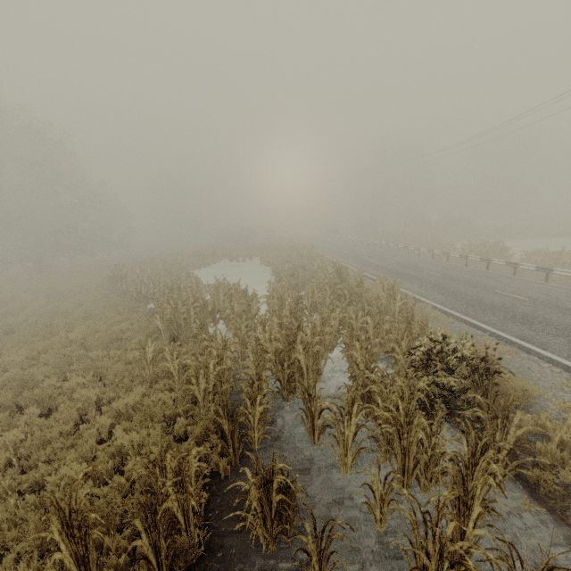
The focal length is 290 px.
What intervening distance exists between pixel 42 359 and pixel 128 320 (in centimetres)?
382

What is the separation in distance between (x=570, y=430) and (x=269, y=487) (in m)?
5.20

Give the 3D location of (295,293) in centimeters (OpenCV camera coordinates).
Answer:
(52, 43, 1439)

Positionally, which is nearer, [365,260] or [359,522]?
[359,522]

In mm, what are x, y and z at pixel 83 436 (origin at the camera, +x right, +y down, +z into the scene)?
(-4803, 3594, 6785)

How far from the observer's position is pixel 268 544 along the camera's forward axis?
4340 mm

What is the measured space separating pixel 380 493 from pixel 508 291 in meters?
13.8

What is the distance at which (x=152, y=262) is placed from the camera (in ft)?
101

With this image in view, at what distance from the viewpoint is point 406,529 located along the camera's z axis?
14.6 feet

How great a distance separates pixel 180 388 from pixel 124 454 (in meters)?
1.95

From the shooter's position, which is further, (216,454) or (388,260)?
(388,260)

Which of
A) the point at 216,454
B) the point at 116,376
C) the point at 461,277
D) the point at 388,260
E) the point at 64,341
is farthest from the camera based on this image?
the point at 388,260

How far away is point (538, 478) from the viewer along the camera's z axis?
4.90m

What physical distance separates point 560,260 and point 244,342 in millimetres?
18374

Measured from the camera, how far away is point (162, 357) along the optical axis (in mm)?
10094

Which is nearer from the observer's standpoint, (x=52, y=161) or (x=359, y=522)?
(x=359, y=522)

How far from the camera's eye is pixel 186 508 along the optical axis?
13.3 feet

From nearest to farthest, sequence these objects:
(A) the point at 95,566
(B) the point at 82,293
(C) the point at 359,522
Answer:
(A) the point at 95,566, (C) the point at 359,522, (B) the point at 82,293

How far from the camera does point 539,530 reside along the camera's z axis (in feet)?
14.2

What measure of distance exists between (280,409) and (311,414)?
1.66 m
